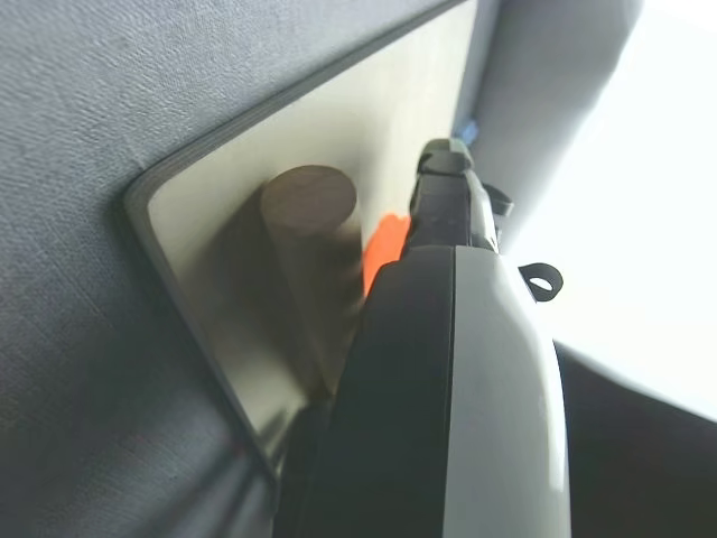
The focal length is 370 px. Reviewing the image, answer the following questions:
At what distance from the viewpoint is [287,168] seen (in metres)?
0.114

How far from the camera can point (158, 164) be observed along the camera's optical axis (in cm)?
8.0

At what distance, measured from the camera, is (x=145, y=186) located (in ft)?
0.249

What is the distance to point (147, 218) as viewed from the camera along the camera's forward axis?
7.6 cm

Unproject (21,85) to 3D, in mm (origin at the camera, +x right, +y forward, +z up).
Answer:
(-55, 55, 31)

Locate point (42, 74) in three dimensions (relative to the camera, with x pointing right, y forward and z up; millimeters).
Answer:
(-54, 56, 33)

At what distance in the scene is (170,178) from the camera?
77mm

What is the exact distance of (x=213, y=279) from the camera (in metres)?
0.100

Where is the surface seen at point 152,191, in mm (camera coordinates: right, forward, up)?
(-47, 75, 19)

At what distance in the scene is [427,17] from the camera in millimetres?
171

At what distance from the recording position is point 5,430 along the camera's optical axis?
0.069 metres

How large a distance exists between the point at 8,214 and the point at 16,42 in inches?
1.03

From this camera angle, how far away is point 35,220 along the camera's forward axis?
0.206ft
